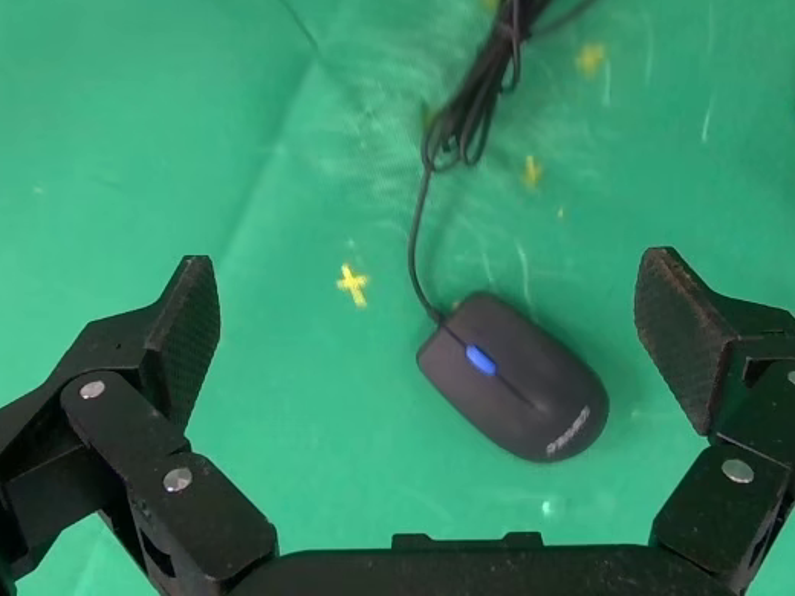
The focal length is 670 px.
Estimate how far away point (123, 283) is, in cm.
30.4
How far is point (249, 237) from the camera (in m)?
0.31
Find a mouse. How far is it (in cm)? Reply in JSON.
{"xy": [511, 378], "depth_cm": 32.7}
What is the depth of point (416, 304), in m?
0.33
